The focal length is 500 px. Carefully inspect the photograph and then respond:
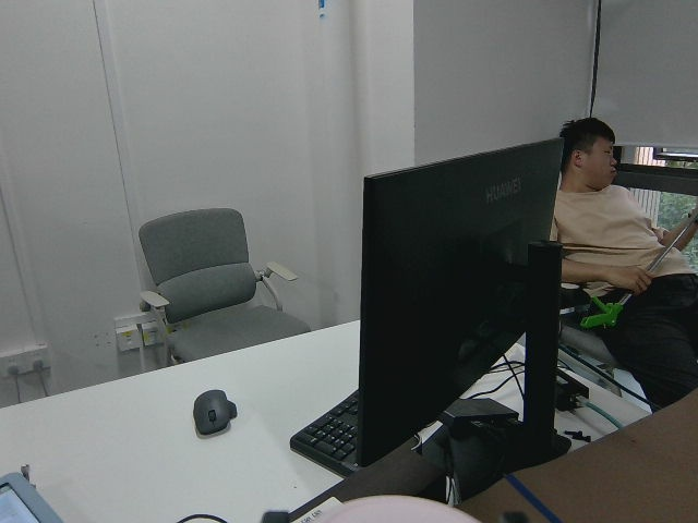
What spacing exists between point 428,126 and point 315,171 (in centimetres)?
74.2

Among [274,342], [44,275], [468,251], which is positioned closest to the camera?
[468,251]

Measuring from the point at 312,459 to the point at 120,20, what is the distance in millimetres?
1872

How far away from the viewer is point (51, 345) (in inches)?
81.59

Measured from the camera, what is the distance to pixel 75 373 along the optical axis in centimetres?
213.8

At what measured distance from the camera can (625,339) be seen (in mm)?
1599

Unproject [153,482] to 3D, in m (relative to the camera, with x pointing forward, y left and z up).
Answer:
(0.732, 0.286, -0.324)

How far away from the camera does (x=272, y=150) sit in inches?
91.16

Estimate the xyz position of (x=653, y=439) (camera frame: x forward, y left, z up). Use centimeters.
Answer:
(60.8, -36.7, -21.8)

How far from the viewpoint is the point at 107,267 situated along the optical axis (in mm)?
2107

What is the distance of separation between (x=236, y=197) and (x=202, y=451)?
163.7cm

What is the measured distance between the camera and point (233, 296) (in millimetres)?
2186

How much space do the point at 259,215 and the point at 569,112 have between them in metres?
1.460

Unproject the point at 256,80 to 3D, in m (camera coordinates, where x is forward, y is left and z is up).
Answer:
(2.209, 0.409, 0.788)

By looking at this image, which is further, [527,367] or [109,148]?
[109,148]

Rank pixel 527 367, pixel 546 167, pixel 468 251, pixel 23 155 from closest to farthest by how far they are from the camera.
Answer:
pixel 468 251 → pixel 527 367 → pixel 546 167 → pixel 23 155

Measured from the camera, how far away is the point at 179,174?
84.89 inches

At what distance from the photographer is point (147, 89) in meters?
2.021

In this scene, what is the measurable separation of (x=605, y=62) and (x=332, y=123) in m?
1.192

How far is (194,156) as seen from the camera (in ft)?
7.105

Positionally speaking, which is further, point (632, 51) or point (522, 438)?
point (632, 51)

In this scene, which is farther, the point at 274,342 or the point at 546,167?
the point at 274,342

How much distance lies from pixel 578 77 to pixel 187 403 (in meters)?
2.072
